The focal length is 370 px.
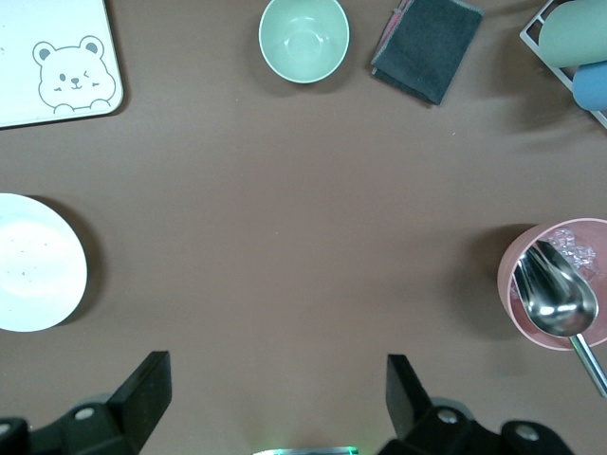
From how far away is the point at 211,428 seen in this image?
667 mm

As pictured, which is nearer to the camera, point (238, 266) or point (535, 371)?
point (238, 266)

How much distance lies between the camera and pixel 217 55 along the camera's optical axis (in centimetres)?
53.8

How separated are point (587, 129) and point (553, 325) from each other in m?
0.306

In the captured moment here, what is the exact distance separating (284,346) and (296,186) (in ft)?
0.908

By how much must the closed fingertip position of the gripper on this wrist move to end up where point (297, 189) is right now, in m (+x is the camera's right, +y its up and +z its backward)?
(-0.003, 0.123, -0.415)

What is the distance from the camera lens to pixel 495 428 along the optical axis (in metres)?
0.665

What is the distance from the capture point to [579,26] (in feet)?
1.503

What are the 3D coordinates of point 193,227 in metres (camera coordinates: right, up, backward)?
(-0.182, 0.002, -0.591)

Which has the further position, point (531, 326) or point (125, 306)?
point (125, 306)

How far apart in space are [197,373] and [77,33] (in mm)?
568

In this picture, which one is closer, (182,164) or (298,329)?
(182,164)

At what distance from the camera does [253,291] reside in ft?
2.011

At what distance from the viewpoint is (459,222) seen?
0.591m

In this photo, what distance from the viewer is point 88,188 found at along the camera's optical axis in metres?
0.577

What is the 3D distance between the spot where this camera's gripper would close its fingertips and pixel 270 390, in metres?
0.539

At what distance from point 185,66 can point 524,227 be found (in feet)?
1.931

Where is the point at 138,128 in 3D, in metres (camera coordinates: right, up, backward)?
(-0.256, 0.154, -0.559)

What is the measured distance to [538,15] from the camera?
52.5 cm

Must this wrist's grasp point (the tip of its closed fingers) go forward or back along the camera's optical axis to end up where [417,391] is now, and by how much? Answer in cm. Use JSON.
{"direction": "back", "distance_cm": 4.6}

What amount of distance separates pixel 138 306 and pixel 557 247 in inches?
27.07

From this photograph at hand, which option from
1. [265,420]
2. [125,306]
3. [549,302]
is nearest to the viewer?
[549,302]

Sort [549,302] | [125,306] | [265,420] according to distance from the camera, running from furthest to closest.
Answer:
[265,420]
[125,306]
[549,302]

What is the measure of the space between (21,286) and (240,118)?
1.516ft

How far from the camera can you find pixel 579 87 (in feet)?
1.620

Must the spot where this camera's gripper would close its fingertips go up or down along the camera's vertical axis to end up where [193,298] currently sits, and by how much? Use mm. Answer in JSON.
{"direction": "down", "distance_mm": 56}

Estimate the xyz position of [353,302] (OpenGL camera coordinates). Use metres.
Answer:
(0.079, -0.124, -0.618)
